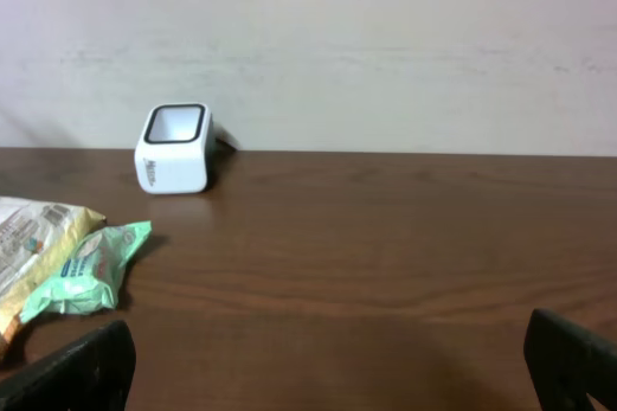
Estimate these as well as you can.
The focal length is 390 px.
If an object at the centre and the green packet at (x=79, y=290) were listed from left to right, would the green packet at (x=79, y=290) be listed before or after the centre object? before
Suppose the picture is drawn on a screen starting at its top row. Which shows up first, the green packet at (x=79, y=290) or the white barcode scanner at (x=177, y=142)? the white barcode scanner
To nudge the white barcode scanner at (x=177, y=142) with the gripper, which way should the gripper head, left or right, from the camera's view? left
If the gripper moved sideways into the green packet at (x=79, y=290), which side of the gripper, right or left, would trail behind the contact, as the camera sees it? right
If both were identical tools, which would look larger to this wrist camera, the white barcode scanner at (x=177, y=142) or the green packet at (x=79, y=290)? the green packet
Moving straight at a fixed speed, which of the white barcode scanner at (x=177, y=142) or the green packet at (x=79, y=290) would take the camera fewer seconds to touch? the green packet
